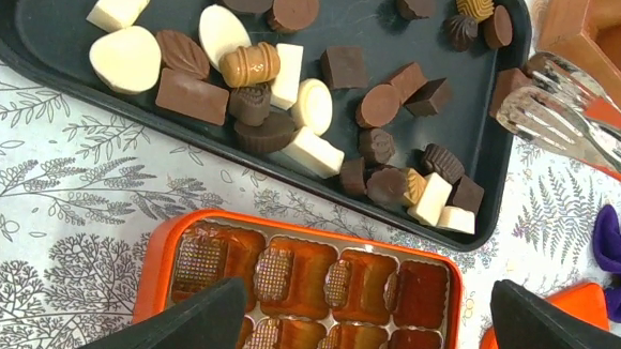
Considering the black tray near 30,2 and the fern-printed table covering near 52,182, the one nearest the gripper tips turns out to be the fern-printed table covering.
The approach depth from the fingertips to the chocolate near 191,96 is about 131 millimeters.
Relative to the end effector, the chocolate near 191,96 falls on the left.
